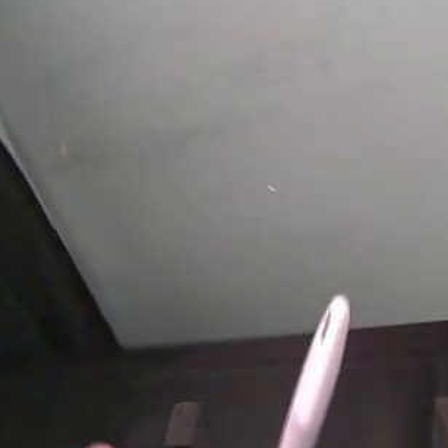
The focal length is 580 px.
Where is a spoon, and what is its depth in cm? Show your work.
Position in the image: (312, 379)
Opposite edges: (286, 417), (319, 428)
Size in pixels = √((319 - 286)² + (428 - 417)²) = 35 px
Real size ≈ 1.2 cm
Depth = focal length · real size / size in pixels = 580 · 1.2 / 35 = 19.9 cm
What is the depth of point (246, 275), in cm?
90.7
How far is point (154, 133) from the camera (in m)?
0.847
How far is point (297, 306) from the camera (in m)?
0.900
